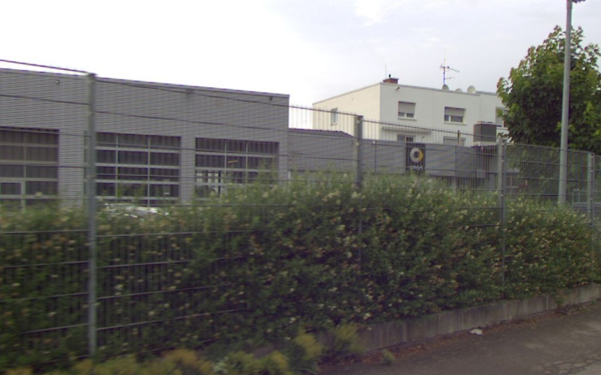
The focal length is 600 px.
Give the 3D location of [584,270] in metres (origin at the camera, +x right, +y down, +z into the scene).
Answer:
(4.06, 1.15, 8.50)

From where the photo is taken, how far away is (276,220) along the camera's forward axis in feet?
16.8

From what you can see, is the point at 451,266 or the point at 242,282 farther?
the point at 451,266

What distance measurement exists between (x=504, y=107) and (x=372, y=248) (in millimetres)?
10125

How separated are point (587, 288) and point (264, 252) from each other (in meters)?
5.81

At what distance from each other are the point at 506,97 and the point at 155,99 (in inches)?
707

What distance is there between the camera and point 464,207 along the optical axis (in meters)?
6.64

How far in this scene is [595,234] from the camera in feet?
28.1

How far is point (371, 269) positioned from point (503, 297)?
240 cm

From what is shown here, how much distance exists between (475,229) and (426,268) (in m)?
1.15

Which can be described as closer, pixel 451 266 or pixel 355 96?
pixel 451 266

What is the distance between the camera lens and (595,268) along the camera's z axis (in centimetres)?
873

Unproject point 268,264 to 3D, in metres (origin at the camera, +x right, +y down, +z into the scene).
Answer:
(-0.26, 0.60, 4.86)

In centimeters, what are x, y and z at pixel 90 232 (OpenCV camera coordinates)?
(-140, 29, 400)

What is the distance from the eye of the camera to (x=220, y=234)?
4712mm

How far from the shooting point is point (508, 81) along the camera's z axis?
42.3 feet

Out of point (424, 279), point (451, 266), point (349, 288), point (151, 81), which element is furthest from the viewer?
point (151, 81)

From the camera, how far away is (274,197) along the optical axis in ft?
16.6

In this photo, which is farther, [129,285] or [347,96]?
[347,96]

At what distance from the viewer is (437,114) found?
4907 centimetres

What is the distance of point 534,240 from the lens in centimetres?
750

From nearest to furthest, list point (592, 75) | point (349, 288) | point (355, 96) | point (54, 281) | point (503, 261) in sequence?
point (54, 281) → point (349, 288) → point (503, 261) → point (592, 75) → point (355, 96)

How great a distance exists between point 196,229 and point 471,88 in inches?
2052
